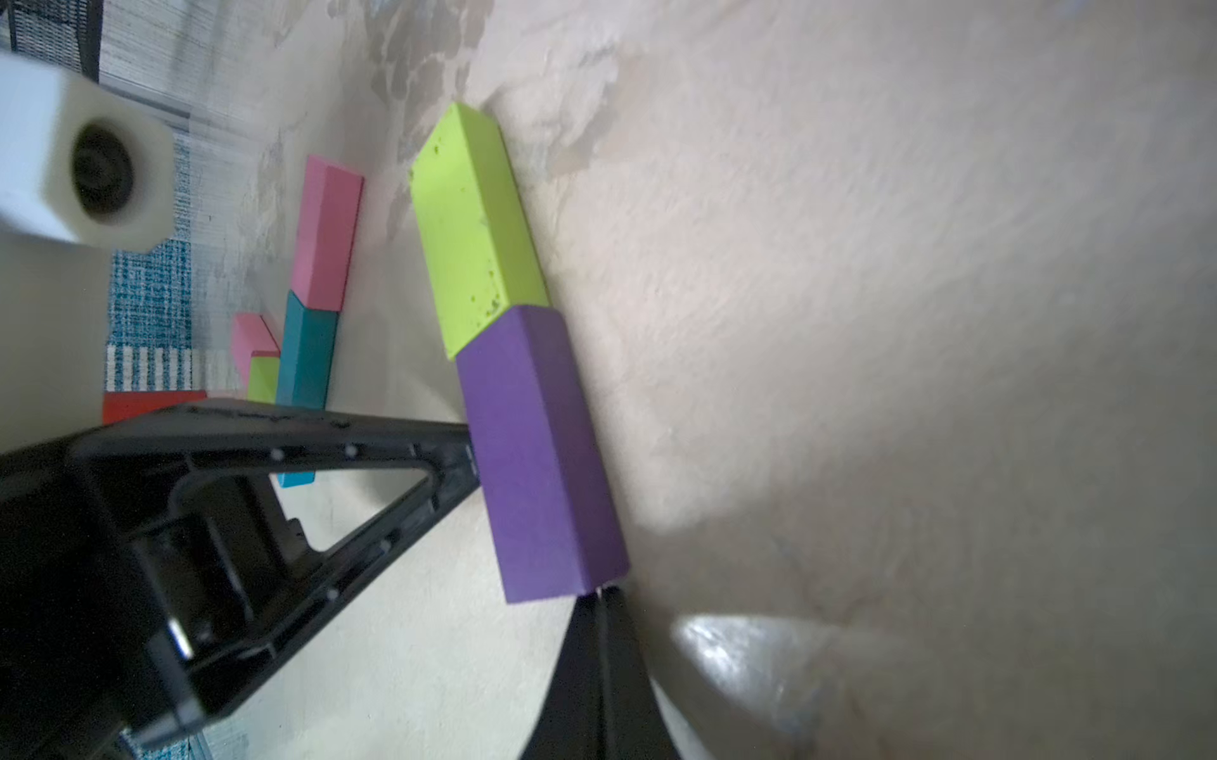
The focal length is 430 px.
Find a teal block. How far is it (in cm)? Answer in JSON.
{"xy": [310, 325], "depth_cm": 20.2}
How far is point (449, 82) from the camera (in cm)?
14.4
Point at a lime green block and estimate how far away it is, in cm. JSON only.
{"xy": [483, 267], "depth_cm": 10.6}
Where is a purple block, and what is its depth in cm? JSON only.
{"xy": [560, 544], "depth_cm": 9.1}
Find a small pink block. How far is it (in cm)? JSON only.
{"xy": [331, 183], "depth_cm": 18.3}
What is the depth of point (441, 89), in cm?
14.7
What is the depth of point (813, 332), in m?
0.072
